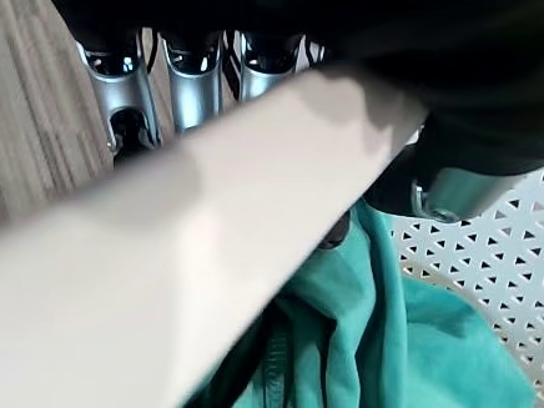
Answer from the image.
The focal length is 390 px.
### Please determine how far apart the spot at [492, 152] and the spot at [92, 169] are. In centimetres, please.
about 81.7 cm

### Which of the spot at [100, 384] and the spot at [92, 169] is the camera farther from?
the spot at [92, 169]

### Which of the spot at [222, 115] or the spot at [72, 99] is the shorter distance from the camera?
the spot at [222, 115]

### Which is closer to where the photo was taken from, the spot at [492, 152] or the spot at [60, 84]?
the spot at [492, 152]

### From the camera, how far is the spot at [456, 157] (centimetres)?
about 9.6 cm

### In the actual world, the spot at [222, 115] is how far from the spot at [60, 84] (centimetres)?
about 88.9 cm

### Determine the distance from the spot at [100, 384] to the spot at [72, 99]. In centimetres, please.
about 89.8 cm

